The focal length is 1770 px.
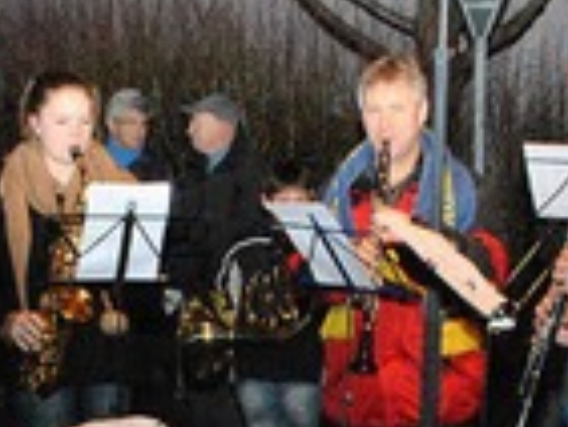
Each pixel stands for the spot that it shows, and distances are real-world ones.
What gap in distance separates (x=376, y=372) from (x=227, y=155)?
270cm

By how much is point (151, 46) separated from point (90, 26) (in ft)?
1.95

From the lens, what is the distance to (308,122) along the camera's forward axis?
43.3ft

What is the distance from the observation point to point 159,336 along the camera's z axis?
915cm

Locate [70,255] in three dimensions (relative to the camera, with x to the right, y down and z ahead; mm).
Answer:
(-853, 171, 7109)

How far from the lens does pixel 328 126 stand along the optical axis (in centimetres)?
1317

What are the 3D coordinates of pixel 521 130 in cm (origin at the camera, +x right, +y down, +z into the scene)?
(184, -64, 1367)

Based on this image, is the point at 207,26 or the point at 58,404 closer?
the point at 58,404

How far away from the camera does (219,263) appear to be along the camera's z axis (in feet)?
26.5

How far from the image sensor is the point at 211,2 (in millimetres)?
14393

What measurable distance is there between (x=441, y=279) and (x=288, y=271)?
252 centimetres

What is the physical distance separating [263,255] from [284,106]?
18.8ft

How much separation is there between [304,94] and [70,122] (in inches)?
242

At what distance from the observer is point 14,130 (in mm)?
13141

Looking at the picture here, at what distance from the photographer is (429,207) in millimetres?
6737

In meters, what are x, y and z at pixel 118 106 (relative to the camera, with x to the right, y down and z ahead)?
(-0.88, -0.57, 9.48)

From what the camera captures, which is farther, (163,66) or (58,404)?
(163,66)

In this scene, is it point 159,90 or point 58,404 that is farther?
point 159,90

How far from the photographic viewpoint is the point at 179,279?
26.6 ft

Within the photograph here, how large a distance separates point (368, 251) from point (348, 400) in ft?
3.37

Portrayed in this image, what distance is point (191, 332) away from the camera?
7463mm
